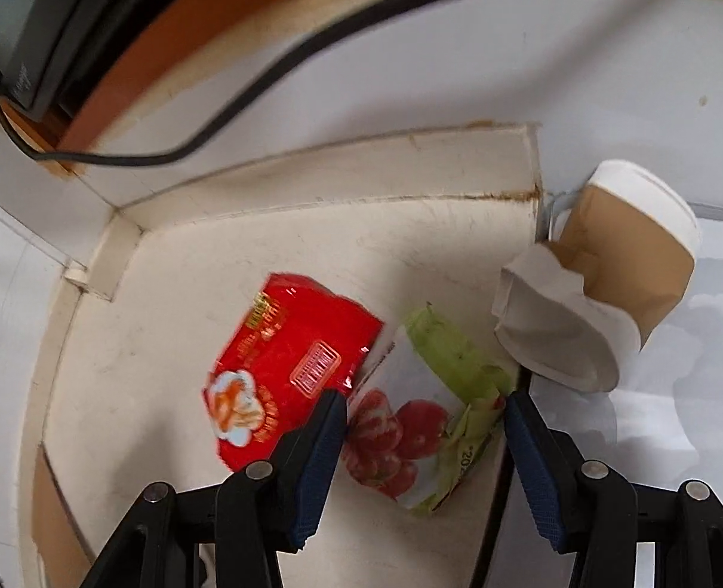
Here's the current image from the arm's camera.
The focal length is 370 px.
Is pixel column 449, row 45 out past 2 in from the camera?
Yes
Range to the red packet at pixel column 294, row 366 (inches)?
Roughly 6.2 in
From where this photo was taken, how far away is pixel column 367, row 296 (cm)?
Roughly 18.4 cm
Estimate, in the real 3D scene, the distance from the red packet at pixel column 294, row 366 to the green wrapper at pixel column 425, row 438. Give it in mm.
Roughly 66 mm
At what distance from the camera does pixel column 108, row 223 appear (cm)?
Roughly 30.9 cm
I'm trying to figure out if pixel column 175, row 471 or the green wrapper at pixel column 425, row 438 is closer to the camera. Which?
The green wrapper at pixel column 425, row 438
